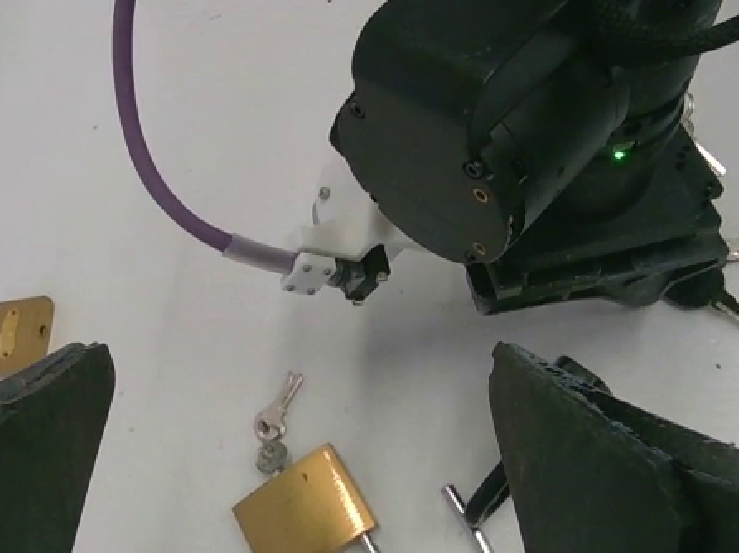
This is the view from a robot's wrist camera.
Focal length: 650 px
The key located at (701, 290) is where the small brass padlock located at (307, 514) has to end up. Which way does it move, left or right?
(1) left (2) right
(2)
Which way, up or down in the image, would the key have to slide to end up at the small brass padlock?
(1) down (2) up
(1)
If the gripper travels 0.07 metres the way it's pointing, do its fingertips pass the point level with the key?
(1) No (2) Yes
(1)
